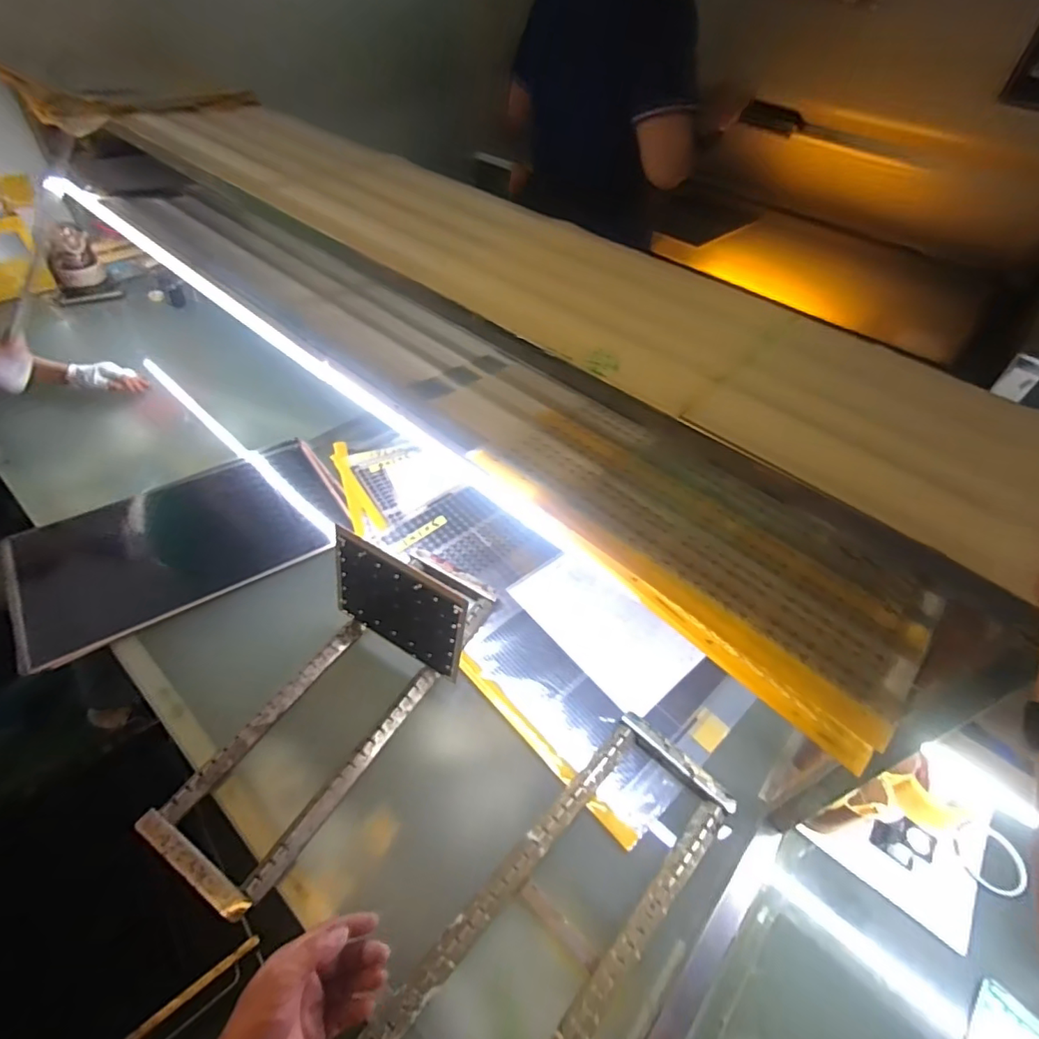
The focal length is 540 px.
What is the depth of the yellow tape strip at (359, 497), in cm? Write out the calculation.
Opposite edges: (332, 443), (381, 537)
True size ~ 21.8 cm
Size in the image = sqrt((381 - 332)**2 + (537 - 443)**2) = 106 px
Distance = focal length * true size / size in the image = 540 * 21.8 / 106 = 111.1 cm
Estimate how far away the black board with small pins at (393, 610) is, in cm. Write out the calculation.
Opposite edges: (336, 528), (452, 676)
True size ~ 28.1 cm
Size in the image = sqrt((452 - 336)**2 + (676 - 528)**2) = 188 px
Distance = focal length * true size / size in the image = 540 * 28.1 / 188 = 80.7 cm
